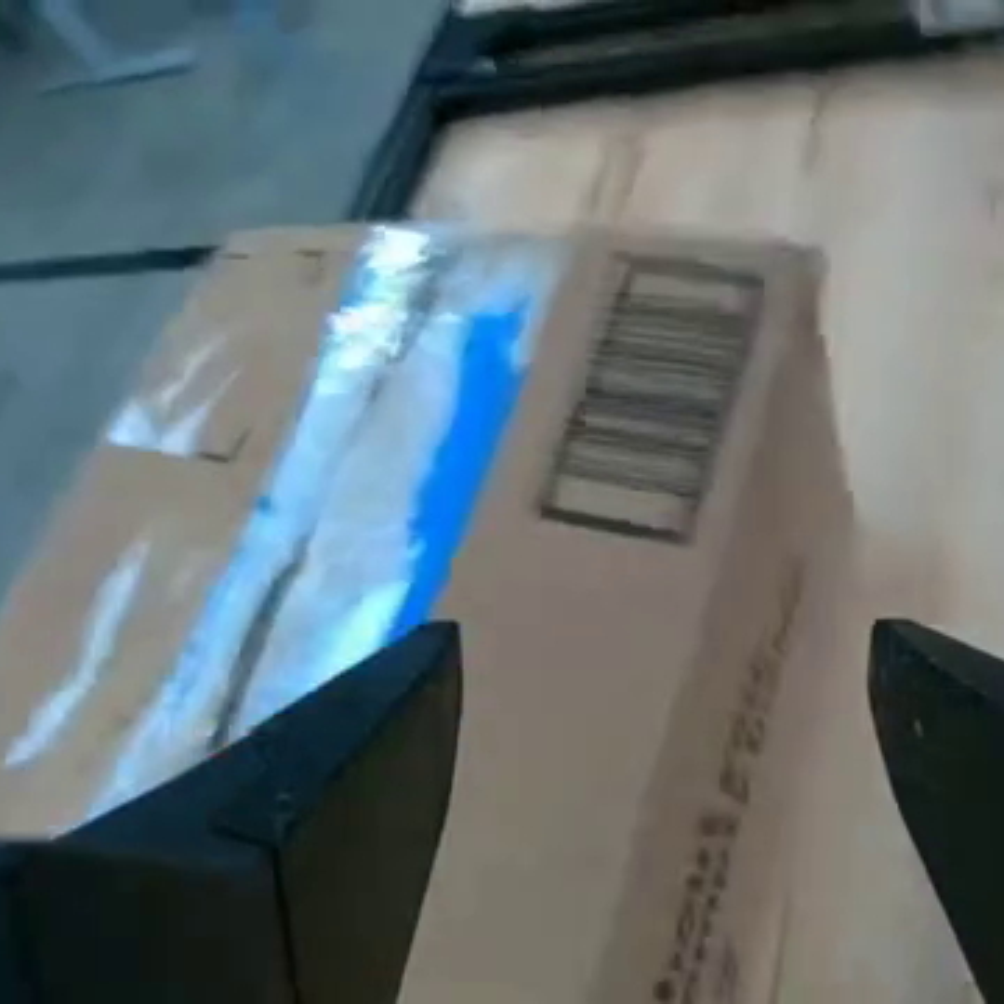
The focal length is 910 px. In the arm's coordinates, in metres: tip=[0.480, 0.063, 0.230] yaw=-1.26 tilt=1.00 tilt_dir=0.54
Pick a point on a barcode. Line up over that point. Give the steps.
Barcode: pixel (656, 394)
Where the gripper would land: (862, 953)
Gap right in the picture ≈ -0.017 m
Gap up in the picture ≈ 0.102 m
Picture right, in the arm's axes = (cos(yaw), sin(yaw)) = (cos(-1.26), sin(-1.26)) = (0.306, -0.952)
Picture up, in the arm's axes = (-sin(yaw), cos(yaw)) = (0.952, 0.306)
Move = gap right * picture right + gap up * picture up = -0.017 * (0.306, -0.952) + 0.102 * (0.952, 0.306) = (0.092, 0.047) m
Target = tip + move = (0.480, 0.063) + (0.092, 0.047) = (0.572, 0.110) m
Distance to move = sqrt(0.092^2 + 0.047^2) = 0.103 m
Lined up already (within 0.02 m)? 0.103 >= 0.02, so no
